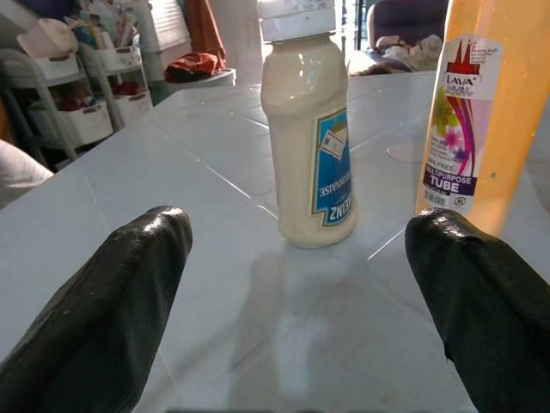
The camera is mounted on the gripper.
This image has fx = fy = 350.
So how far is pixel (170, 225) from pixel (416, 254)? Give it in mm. 66 millimetres
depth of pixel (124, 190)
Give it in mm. 345 millimetres
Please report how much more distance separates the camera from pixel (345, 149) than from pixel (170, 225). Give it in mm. 124 millimetres
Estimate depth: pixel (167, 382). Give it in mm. 160 millimetres
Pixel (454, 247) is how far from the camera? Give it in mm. 77 millimetres
